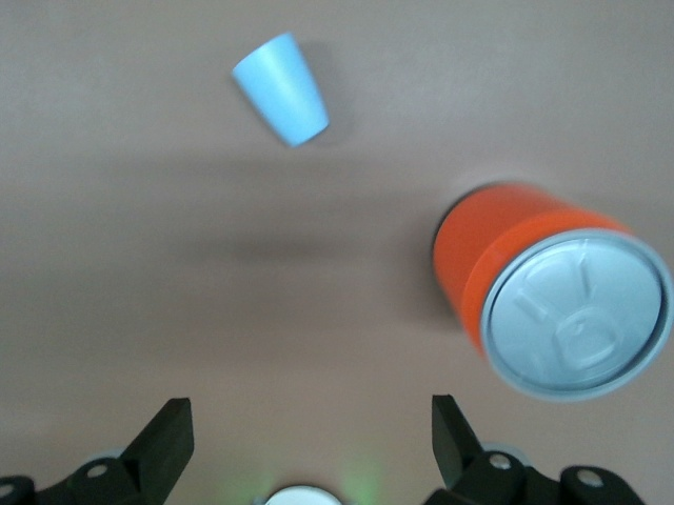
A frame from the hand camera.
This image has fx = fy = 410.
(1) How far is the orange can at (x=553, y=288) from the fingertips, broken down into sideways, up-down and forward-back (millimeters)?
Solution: 195 mm to the right, 9 mm up and 183 mm forward.
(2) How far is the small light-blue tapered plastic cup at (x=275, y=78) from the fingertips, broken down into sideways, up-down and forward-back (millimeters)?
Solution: 54 mm to the left, 214 mm up and 293 mm forward.
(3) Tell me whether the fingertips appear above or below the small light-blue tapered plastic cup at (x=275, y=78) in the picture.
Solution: Below.
